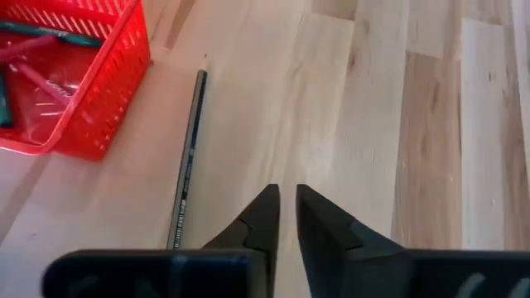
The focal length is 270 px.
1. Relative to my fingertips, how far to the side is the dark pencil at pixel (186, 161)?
Left: 0.064 meters.
